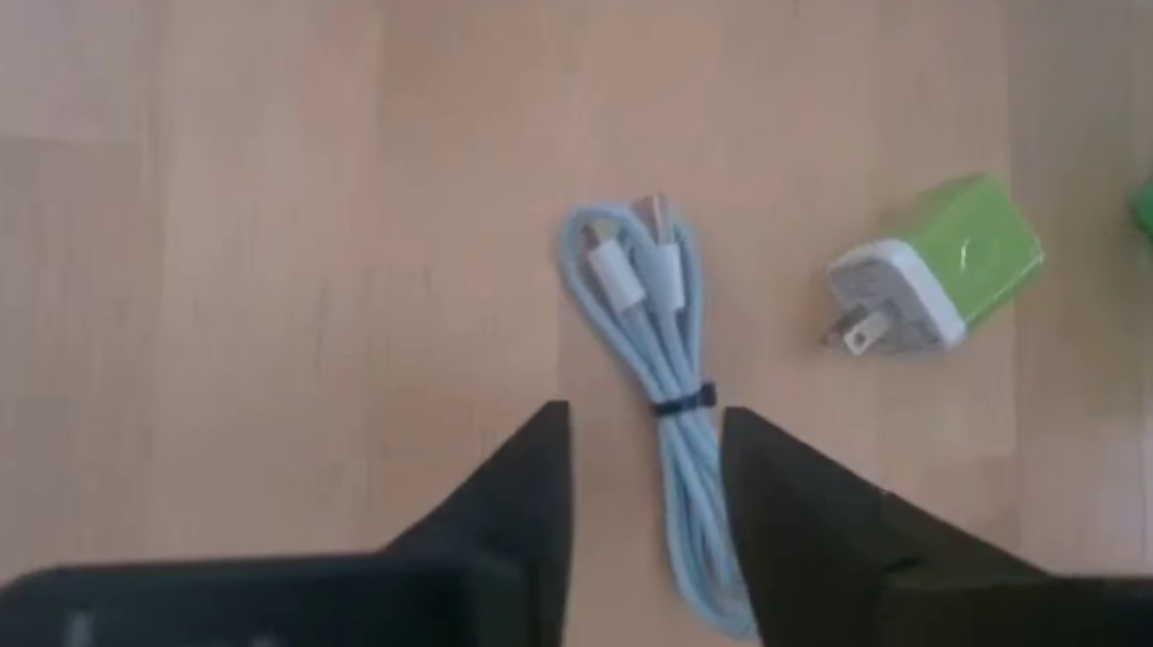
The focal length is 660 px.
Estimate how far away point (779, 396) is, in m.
0.183
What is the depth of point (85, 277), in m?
0.145
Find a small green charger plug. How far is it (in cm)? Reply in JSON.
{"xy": [922, 281], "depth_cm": 16.0}
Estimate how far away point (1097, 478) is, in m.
0.208
